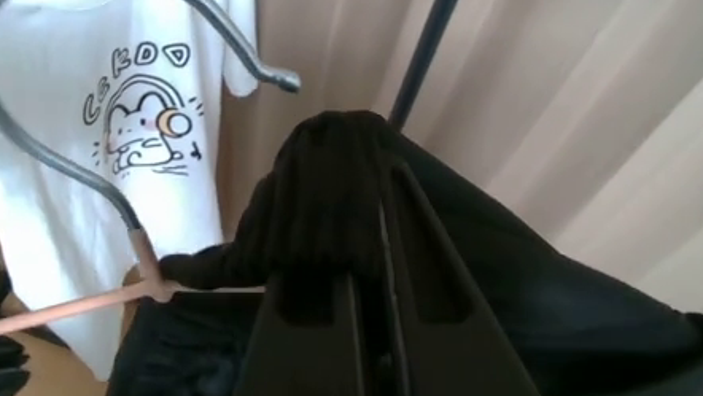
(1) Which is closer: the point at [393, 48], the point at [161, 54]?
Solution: the point at [161, 54]
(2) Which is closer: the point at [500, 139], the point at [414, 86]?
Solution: the point at [414, 86]
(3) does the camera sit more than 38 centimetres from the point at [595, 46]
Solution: yes
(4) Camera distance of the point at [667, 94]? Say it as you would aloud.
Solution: seventy-one centimetres
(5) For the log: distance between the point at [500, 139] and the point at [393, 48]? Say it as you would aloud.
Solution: twenty-three centimetres
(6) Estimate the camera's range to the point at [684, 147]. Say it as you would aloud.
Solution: seventy-seven centimetres
